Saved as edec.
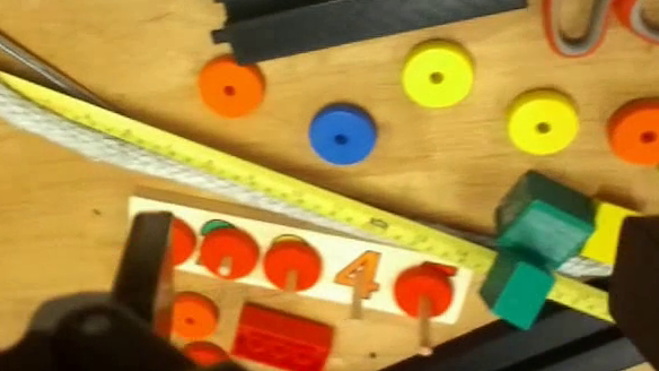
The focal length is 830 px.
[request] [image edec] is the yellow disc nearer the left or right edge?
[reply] right
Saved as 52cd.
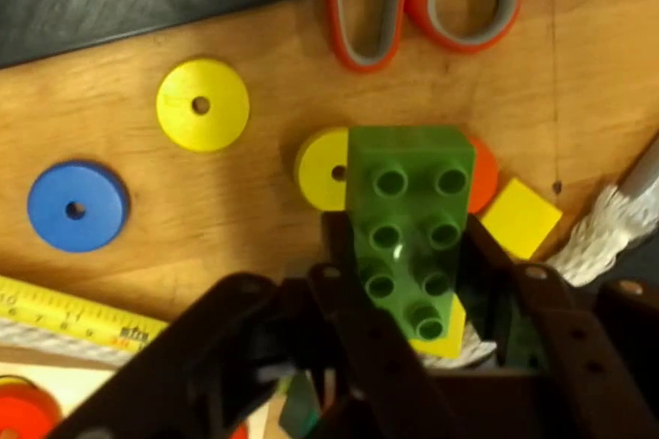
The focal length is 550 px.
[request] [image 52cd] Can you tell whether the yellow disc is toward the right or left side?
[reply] left
